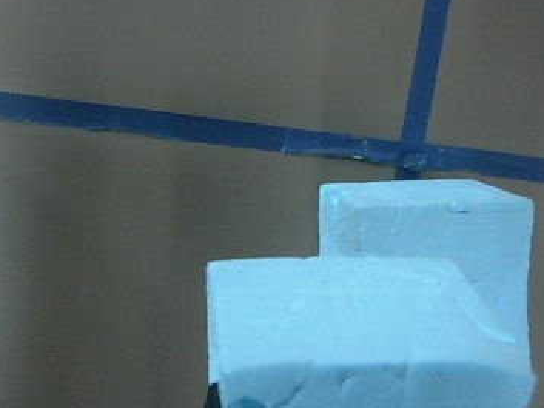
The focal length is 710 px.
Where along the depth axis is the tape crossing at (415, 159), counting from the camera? 26.7 cm
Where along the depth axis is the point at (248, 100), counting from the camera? 25.9 cm
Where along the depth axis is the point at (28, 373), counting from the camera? 27.3 cm
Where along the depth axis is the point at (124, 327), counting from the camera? 27.1 cm
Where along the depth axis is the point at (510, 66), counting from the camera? 26.4 cm
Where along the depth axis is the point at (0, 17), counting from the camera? 25.0 cm
